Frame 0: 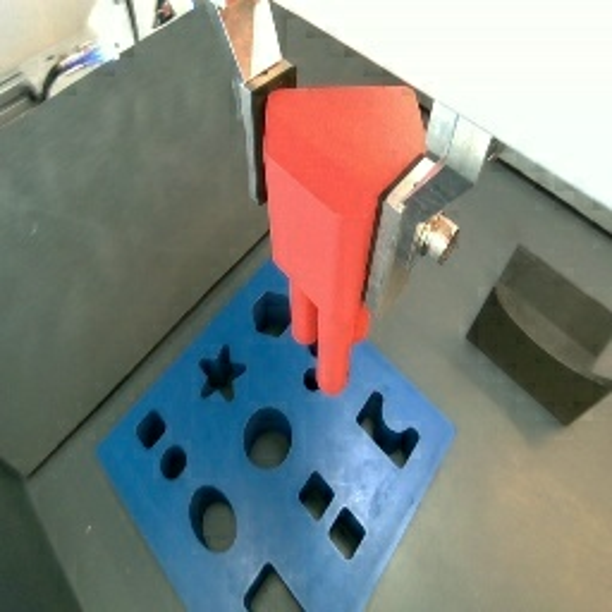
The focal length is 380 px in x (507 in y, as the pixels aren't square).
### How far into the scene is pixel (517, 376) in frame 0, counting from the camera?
Roughly 40.6 centimetres.

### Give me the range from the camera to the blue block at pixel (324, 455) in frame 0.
32.9 centimetres.

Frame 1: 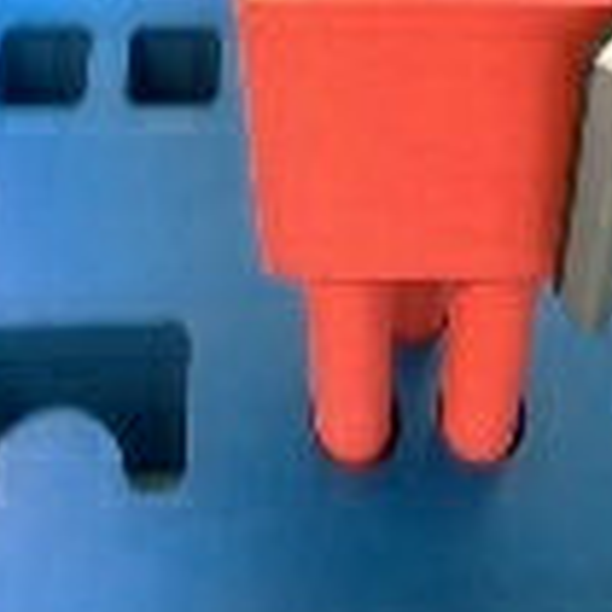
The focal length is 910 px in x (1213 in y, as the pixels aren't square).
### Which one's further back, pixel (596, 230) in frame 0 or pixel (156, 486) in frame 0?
Pixel (596, 230) in frame 0.

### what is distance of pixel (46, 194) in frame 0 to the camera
29.9 centimetres or so.

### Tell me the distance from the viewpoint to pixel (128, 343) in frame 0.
Looks like 40.3 centimetres.

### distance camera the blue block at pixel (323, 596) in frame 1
Depth: 17.3 centimetres.

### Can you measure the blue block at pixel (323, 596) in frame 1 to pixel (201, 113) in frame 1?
That's roughly 10.1 centimetres.

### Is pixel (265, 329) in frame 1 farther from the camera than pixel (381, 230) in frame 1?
yes

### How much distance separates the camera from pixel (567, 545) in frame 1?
Estimated at 17.8 centimetres.

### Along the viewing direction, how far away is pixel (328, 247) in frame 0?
Roughly 12.5 centimetres.

